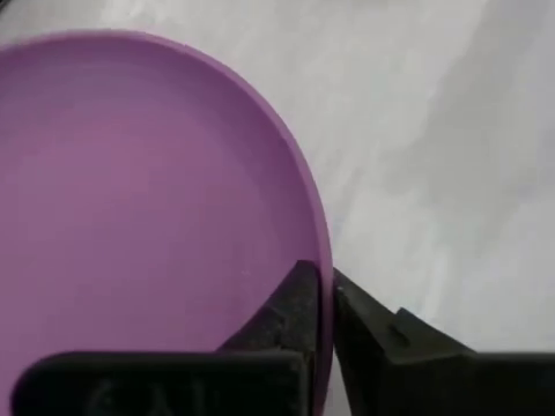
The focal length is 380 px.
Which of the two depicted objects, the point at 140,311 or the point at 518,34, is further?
the point at 518,34

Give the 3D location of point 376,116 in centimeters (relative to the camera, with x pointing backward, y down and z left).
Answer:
(-16.0, -3.9, -4.2)

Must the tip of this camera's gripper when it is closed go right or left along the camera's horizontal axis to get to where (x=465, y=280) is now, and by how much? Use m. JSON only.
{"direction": "right", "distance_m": 0.056}

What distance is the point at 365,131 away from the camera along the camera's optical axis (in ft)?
0.519

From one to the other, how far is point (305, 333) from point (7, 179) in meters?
0.147

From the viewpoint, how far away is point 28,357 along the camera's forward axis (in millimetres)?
128

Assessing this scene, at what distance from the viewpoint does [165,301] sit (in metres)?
0.129

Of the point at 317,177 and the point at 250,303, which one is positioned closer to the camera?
the point at 250,303

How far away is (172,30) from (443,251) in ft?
0.530

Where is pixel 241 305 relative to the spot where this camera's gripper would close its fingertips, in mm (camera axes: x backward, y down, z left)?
(-13, 13, 23)

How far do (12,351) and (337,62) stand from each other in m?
0.172

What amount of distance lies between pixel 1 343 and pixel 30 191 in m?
0.058

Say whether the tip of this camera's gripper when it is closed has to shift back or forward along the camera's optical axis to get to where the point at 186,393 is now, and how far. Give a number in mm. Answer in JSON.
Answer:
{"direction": "back", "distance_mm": 72}

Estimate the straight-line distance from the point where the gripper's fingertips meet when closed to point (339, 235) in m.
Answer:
0.036

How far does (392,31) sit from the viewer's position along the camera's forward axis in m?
0.176

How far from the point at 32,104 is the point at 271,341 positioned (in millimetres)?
153

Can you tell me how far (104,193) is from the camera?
5.73 inches

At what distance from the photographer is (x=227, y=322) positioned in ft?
0.398

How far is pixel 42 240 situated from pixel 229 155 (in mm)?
79

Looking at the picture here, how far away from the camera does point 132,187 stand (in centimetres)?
14.5

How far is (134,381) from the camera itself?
0.120ft

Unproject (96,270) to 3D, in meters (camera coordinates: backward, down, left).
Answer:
(-0.136, 0.023, 0.066)

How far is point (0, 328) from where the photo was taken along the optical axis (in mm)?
132

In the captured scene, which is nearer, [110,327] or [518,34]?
[110,327]

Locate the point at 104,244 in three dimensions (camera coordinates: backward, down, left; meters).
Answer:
(-0.139, 0.014, 0.064)
